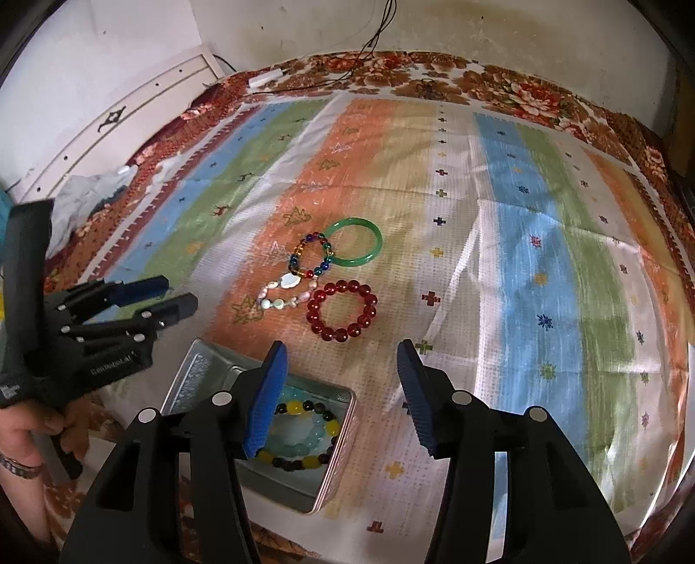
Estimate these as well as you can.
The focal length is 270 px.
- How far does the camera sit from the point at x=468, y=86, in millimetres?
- 593 mm
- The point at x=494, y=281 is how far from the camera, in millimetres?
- 269 mm
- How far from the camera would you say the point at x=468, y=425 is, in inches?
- 2.5 in
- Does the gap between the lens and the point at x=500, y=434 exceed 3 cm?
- yes
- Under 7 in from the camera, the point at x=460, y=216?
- no
